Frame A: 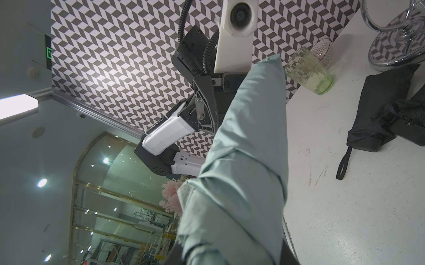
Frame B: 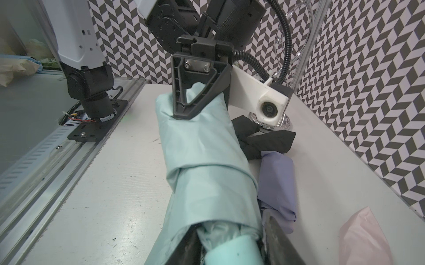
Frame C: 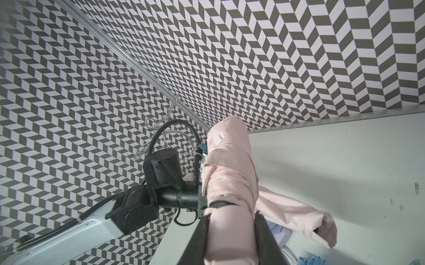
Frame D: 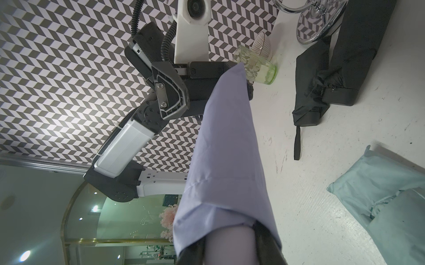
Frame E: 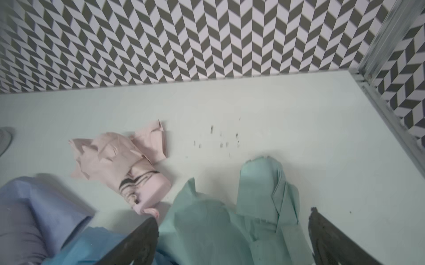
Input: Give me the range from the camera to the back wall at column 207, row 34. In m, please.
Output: Along the camera's viewing axis, the back wall at column 207, row 34 is 0.349 metres out.
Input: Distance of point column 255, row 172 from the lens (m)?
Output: Point column 255, row 172 lies at roughly 0.172 metres from the camera.
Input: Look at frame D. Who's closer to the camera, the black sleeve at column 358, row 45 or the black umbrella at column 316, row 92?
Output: The nearer to the camera, of the black sleeve at column 358, row 45 and the black umbrella at column 316, row 92, is the black sleeve.
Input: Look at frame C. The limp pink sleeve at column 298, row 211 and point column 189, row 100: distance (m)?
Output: The limp pink sleeve at column 298, row 211 and point column 189, row 100 are 0.669 metres apart.
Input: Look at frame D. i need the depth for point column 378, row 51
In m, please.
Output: Along the camera's viewing axis, point column 378, row 51 is 0.218 metres out.
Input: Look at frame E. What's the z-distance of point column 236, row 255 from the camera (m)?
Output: Point column 236, row 255 lies at roughly 0.136 metres from the camera.
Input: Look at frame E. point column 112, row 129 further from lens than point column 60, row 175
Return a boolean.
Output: True
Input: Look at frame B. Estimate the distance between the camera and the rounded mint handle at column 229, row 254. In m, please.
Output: The rounded mint handle at column 229, row 254 has a depth from the camera of 0.069 metres.
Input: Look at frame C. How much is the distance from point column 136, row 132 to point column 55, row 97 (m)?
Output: In the real scene, point column 136, row 132 and point column 55, row 97 are separated by 0.293 metres, point to point.
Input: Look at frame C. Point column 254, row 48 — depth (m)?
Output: The camera sees point column 254, row 48 at a depth of 0.396 metres.
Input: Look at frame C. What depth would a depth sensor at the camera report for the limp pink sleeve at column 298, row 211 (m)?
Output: From where the picture was taken, the limp pink sleeve at column 298, row 211 is about 0.251 metres away.
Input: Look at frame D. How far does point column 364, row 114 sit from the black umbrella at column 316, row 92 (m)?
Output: A straight line from the black umbrella at column 316, row 92 to point column 364, row 114 would be 0.081 metres long.
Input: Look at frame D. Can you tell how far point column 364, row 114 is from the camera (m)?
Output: Seen from the camera, point column 364, row 114 lies at a depth of 0.226 metres.
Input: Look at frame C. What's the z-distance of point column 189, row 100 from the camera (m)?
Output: The estimated depth of point column 189, row 100 from the camera is 0.775 metres.
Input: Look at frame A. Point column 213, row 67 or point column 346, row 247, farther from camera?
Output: Of the two, point column 213, row 67 and point column 346, row 247, the farther is point column 346, row 247.
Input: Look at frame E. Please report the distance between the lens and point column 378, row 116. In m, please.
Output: The camera is separated from point column 378, row 116 by 0.265 metres.
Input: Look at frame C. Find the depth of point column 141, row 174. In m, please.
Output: In camera coordinates, point column 141, row 174 has a depth of 0.718 metres.
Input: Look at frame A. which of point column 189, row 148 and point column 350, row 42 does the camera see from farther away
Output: Between point column 189, row 148 and point column 350, row 42, the object deeper in the scene is point column 189, row 148.
